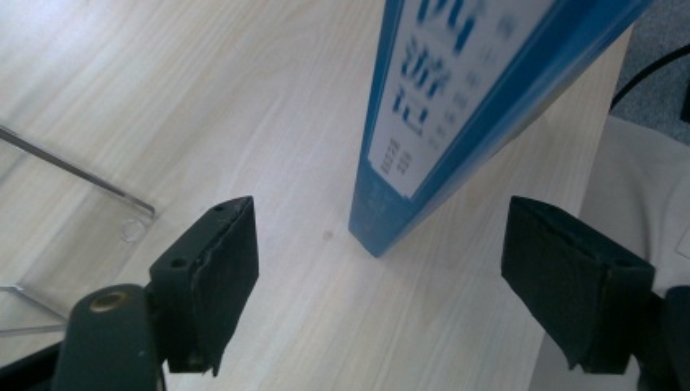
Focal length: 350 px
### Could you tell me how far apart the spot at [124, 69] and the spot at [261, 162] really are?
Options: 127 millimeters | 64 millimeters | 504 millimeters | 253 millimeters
127 millimeters

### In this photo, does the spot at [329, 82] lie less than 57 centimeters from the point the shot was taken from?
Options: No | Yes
Yes

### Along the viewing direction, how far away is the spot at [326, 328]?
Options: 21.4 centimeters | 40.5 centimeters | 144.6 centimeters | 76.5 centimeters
21.4 centimeters

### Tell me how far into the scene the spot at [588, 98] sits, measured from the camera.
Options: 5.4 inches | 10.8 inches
10.8 inches

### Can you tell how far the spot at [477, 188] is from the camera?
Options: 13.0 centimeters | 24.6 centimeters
24.6 centimeters

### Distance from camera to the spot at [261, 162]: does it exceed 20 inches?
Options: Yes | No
No

